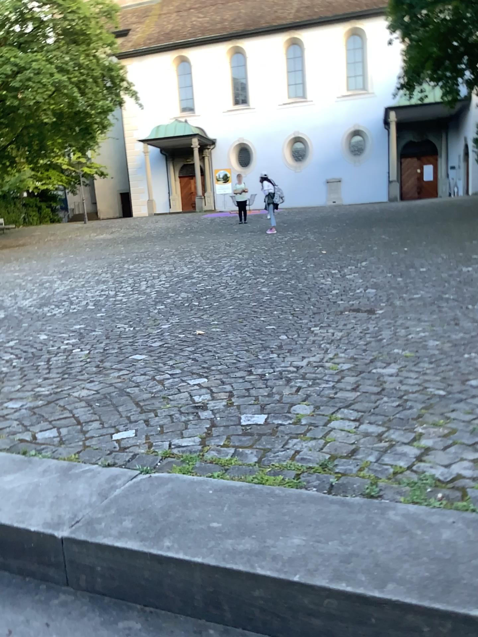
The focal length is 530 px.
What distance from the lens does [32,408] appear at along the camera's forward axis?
2.40m

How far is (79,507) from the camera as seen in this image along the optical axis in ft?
4.64

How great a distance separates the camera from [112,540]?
125 cm

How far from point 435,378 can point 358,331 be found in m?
1.19

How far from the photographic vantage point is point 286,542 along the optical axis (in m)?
1.16

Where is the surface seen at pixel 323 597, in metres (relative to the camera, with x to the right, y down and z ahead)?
(0.17, 0.56, 1.03)

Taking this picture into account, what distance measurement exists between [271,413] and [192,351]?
1285 mm

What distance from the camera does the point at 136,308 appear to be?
4.91 metres

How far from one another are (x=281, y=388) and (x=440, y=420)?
76cm

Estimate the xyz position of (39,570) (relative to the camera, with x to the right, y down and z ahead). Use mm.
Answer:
(-498, 650, 1328)

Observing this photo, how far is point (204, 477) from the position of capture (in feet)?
5.03

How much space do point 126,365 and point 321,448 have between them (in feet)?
5.30

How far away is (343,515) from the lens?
4.12 feet

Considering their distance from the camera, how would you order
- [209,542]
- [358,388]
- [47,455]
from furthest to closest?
[358,388], [47,455], [209,542]

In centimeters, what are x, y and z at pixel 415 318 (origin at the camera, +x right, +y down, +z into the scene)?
(124, 5, 367)

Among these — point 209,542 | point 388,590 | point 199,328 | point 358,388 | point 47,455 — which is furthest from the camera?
point 199,328

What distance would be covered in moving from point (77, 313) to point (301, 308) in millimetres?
2067

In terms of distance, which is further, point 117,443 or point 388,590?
point 117,443

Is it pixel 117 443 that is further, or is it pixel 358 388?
pixel 358 388

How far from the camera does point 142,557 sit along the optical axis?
119 centimetres

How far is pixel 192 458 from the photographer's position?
1.68 meters

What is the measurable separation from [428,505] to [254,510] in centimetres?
42

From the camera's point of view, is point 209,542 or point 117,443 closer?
point 209,542
